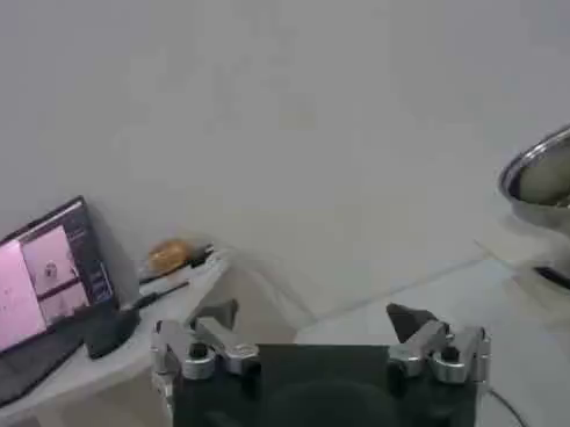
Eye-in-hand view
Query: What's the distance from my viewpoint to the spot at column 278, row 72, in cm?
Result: 67.7 cm
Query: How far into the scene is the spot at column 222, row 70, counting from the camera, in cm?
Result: 69.7 cm
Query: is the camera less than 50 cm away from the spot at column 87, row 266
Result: no
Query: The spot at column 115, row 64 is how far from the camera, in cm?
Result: 73.7 cm
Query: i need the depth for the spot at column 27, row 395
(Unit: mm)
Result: 557 mm
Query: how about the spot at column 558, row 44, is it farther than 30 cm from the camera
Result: yes
